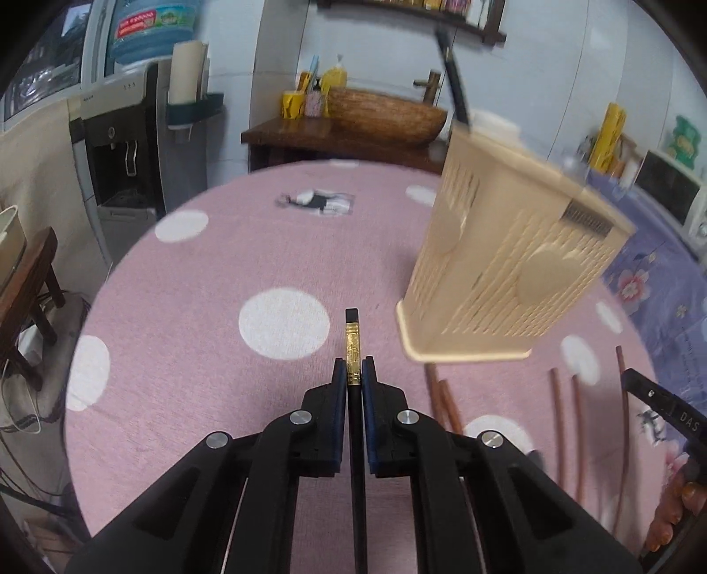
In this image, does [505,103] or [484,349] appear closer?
[484,349]

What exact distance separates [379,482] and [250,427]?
8.3 cm

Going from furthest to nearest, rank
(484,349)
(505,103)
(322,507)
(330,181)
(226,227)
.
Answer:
(505,103) → (330,181) → (226,227) → (484,349) → (322,507)

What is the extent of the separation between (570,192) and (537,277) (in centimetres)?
5.8

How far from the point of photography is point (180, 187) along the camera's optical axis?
25.64 inches

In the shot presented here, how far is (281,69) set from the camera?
675 mm

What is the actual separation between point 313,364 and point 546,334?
248mm

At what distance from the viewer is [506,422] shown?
0.167 m

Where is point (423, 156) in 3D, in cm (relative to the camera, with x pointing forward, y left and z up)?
(64.9, -18.8, 38.2)

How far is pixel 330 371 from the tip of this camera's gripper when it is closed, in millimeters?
55

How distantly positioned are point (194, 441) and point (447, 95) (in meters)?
1.246

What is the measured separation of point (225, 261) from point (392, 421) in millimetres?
224

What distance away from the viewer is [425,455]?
2.28 inches

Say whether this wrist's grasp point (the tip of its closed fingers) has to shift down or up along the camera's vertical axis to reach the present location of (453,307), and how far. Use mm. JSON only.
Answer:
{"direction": "up", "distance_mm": 29}

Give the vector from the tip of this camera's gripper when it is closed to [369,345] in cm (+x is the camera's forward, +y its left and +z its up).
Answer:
(7.1, -1.1, -0.2)

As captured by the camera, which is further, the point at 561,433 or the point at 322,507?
the point at 561,433

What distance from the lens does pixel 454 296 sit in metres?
0.150

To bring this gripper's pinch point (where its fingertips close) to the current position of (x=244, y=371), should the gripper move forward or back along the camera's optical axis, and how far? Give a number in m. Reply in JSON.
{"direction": "forward", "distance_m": 0.037}

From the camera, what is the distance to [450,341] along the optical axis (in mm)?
184

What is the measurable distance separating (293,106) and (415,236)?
82.4 cm

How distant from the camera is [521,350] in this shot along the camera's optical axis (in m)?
0.207

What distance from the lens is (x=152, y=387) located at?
140 millimetres

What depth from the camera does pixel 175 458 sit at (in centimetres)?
11.4

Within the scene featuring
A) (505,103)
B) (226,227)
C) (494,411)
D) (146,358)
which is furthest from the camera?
(505,103)

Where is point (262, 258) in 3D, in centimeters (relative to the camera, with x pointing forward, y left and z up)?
(24.9, 8.8, 3.6)

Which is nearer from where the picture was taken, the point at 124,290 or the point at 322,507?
the point at 322,507

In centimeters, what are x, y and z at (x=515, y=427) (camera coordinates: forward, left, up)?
(16.5, -12.5, -10.1)
